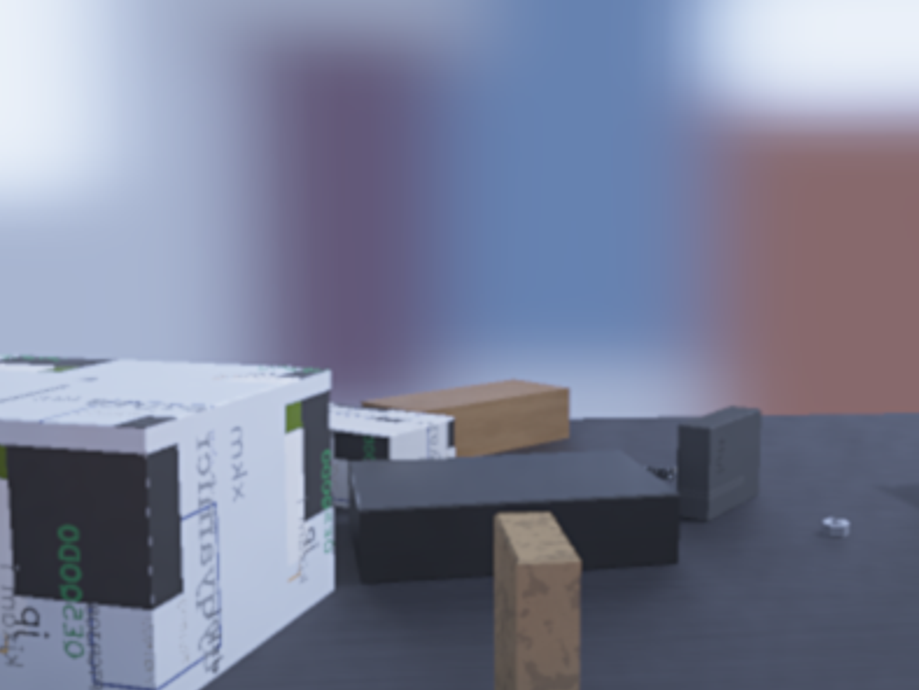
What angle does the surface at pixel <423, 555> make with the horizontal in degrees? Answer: 90
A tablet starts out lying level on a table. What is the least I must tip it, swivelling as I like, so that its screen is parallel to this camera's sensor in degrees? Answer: 83
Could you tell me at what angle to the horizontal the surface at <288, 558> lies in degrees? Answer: 90
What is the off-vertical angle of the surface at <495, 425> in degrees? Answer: 0
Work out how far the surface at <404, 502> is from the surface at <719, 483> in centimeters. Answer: 15.5
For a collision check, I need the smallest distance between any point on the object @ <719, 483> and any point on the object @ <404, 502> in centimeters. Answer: 2.1
